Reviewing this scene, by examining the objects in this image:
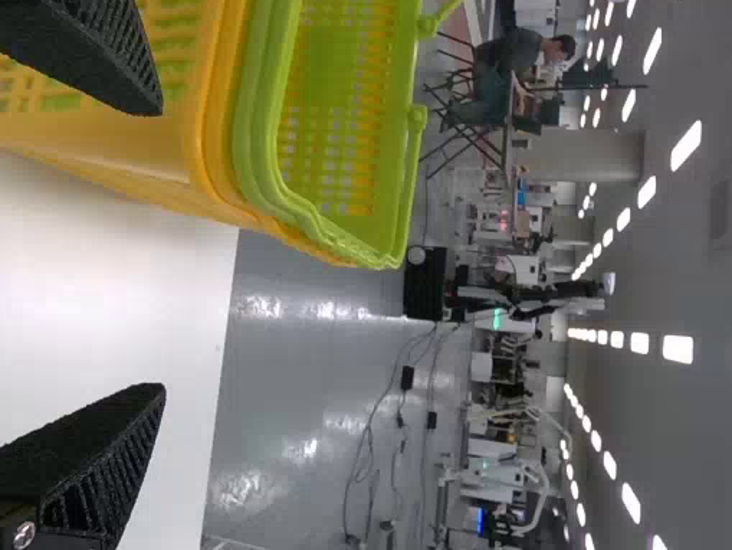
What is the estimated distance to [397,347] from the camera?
4.516 m

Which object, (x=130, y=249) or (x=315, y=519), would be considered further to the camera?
(x=315, y=519)

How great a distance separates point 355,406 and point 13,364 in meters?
3.331

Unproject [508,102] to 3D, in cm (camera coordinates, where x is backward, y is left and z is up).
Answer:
(-457.4, -117.5, 142.5)

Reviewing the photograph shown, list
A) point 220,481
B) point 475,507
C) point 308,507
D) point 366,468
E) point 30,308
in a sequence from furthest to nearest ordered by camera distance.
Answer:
point 475,507 → point 366,468 → point 308,507 → point 220,481 → point 30,308

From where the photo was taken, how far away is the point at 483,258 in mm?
7981

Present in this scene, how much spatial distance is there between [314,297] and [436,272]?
1860 millimetres

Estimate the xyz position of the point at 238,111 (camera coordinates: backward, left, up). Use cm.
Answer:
(-23.4, 5.3, 6.8)

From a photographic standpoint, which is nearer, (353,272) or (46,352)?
(46,352)

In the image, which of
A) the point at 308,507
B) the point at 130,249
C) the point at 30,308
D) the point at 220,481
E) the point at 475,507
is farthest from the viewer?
the point at 475,507

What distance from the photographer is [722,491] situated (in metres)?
4.627

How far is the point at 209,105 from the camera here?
23.9cm

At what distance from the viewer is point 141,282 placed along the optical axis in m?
0.493

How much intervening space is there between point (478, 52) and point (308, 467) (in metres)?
3.609

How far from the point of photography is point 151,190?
1.284 ft

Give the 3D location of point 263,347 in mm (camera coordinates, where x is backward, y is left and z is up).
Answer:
(-2328, 411, -292)

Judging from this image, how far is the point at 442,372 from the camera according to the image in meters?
6.702

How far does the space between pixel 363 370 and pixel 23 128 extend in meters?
3.457

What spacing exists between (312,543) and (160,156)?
3.178m

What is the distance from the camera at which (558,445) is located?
8.931 metres

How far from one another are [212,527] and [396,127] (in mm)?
1971

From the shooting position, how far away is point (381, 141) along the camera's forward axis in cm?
47.6

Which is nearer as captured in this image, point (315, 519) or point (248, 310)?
point (248, 310)
